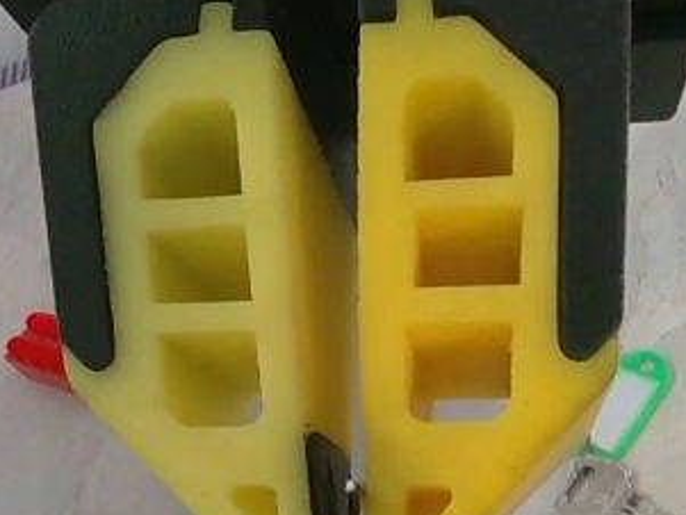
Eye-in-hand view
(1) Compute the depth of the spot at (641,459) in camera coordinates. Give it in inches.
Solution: Its depth is about 11.5 inches.
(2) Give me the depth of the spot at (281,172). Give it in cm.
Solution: Looks like 9.3 centimetres.
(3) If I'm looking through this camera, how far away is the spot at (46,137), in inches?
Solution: The camera is 3.8 inches from the spot at (46,137).
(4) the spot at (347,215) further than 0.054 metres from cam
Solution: yep
